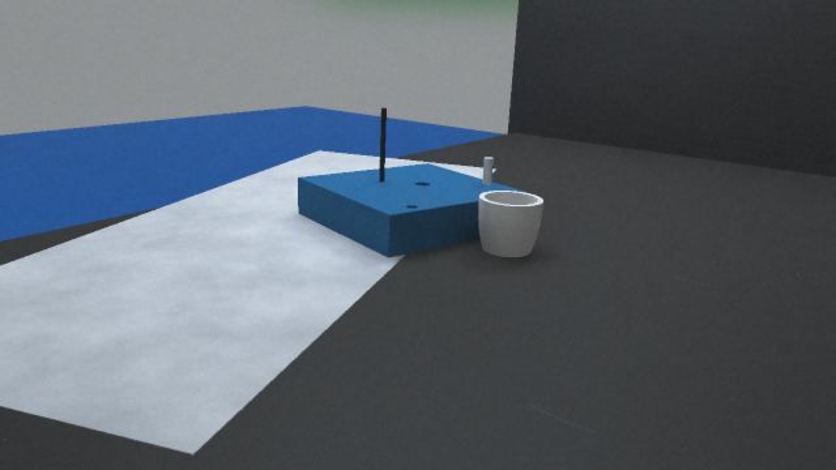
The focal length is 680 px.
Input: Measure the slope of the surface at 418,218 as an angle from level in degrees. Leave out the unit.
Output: 89
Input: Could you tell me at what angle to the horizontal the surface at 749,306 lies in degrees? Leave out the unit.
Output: 0
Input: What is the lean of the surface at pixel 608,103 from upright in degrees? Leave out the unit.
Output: 0
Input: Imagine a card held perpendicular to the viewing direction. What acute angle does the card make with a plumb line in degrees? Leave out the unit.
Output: 17
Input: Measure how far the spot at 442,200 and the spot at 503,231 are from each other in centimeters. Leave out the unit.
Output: 7
